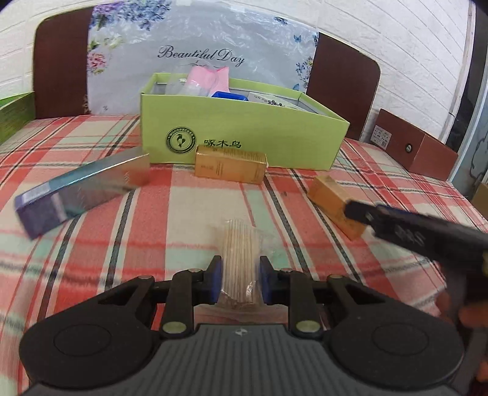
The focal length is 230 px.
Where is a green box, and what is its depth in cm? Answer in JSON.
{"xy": [293, 138], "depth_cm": 27.7}
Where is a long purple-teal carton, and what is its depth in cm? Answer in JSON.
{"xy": [70, 194], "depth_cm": 15.4}
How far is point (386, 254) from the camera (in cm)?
21.0
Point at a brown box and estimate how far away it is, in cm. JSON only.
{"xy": [224, 164], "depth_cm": 24.4}
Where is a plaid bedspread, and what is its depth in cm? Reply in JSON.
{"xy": [160, 230], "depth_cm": 18.1}
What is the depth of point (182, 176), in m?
0.246
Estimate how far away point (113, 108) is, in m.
0.387
